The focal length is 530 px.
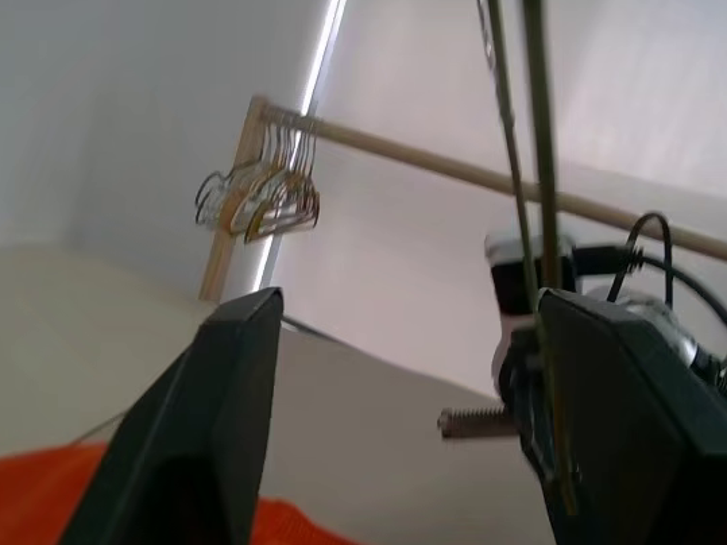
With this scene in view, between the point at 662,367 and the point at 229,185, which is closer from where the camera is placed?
the point at 662,367

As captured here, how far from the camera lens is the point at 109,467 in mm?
65

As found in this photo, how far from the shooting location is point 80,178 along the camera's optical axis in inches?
35.39

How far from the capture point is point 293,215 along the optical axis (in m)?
0.928

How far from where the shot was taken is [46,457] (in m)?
0.357

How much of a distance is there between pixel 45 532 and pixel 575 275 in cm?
32.8

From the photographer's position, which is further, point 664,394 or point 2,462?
point 2,462

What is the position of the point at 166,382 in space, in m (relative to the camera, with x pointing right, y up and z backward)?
(-0.026, -0.015, -0.070)

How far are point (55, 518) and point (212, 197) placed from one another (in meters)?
0.519

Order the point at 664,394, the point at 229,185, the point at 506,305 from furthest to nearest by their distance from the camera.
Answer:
the point at 229,185, the point at 506,305, the point at 664,394

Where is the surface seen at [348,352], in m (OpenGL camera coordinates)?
(-0.023, -0.124, -0.820)

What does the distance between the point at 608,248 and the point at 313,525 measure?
266 millimetres

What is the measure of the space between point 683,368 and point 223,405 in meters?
0.060

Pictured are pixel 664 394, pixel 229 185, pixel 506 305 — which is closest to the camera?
pixel 664 394

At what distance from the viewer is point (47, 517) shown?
1.014 feet

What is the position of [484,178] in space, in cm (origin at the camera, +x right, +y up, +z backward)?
(17.6, 13.6, -77.2)

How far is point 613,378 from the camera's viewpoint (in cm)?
7.5

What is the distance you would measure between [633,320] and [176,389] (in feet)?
0.215

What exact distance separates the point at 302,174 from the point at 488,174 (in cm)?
30.8

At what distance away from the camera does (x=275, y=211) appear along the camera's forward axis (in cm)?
84.2

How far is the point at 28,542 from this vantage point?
0.948ft

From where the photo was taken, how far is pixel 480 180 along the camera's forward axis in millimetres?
778

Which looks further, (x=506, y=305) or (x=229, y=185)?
(x=229, y=185)
